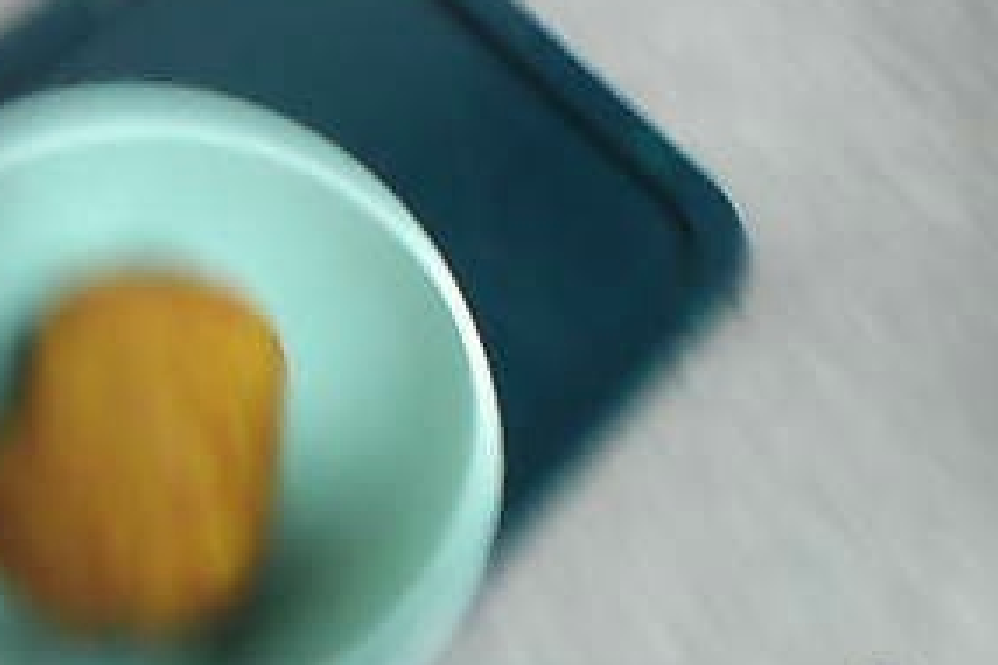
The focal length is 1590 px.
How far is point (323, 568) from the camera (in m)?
0.316
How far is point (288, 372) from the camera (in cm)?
33.3
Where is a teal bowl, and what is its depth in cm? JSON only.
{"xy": [390, 383], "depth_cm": 31.7}
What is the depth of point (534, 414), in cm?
35.5
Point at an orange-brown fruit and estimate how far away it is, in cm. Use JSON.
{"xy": [141, 453], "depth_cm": 29.6}
